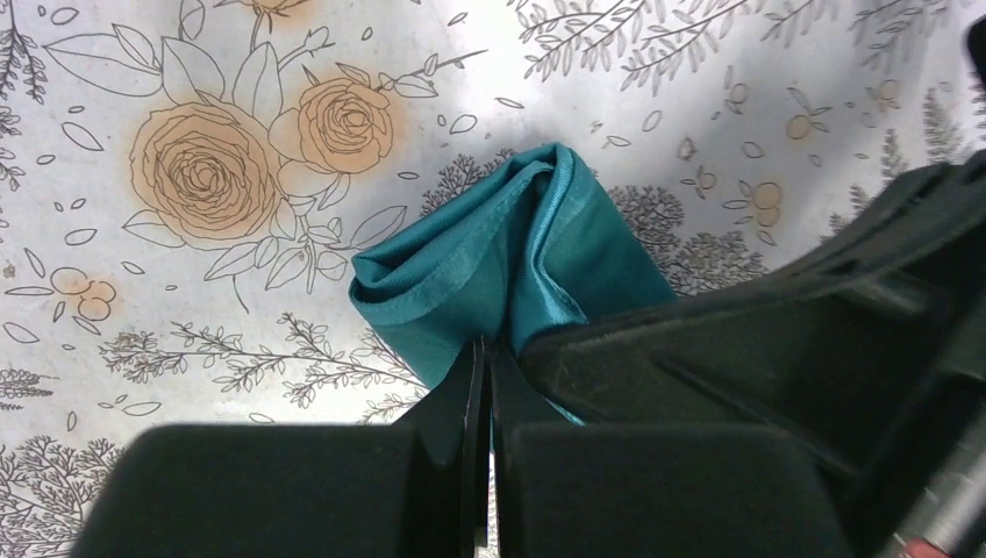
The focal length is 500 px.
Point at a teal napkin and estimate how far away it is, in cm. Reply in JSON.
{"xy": [522, 262], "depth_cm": 14.4}
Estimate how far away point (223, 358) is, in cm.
15.9
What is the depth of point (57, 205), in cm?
13.6
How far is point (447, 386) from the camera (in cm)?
10.3
